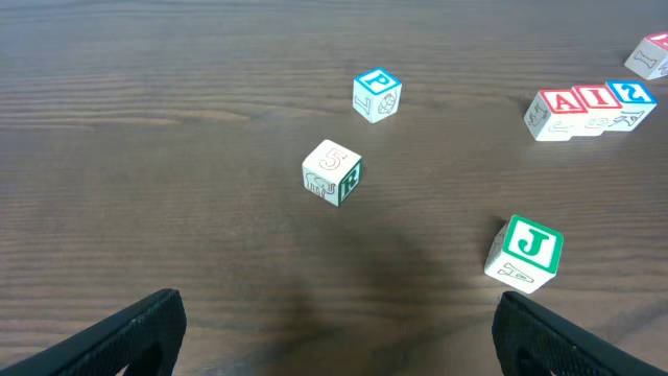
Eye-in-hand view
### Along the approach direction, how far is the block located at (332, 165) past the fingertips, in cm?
14.0 centimetres

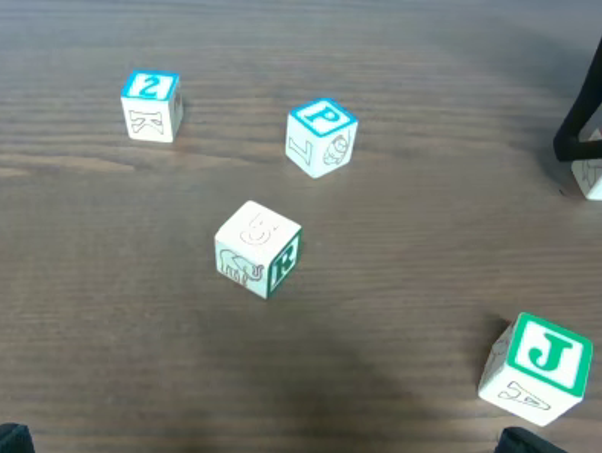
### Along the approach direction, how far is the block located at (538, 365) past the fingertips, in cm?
8.8 centimetres

